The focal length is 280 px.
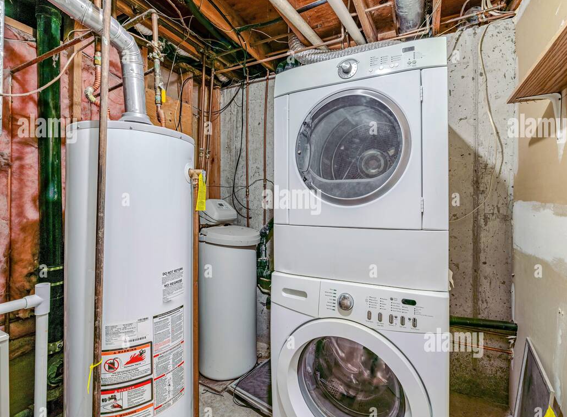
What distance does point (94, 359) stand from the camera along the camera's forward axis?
908mm

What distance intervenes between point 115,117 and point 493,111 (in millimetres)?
2253

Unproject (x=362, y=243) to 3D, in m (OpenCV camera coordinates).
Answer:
(0.33, 0.15, 1.16)

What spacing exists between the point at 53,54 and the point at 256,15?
1.27 m

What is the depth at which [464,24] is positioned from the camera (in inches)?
70.9

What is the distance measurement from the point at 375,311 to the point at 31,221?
1644 mm

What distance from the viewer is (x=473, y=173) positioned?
1714 millimetres

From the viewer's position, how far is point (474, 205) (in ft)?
5.59

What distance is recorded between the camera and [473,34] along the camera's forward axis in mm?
1762

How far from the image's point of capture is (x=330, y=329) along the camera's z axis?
112 centimetres

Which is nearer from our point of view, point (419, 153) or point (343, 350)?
point (419, 153)

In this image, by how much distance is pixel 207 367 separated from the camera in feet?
6.22

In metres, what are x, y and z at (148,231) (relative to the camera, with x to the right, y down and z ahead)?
(-0.49, 0.09, 1.04)

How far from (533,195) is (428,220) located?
2.08 ft

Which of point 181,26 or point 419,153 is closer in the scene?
point 419,153

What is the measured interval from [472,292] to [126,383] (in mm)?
1889

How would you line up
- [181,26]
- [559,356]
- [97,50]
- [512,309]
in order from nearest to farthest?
[559,356], [97,50], [512,309], [181,26]

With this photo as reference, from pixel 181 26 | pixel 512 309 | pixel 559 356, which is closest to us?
pixel 559 356

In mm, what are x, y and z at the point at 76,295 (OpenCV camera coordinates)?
(-763, 327, 1036)

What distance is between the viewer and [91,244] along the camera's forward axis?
3.36 ft

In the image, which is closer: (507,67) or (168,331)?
(168,331)

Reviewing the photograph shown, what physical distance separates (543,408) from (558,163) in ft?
2.74

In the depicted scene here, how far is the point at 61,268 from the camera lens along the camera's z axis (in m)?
1.31
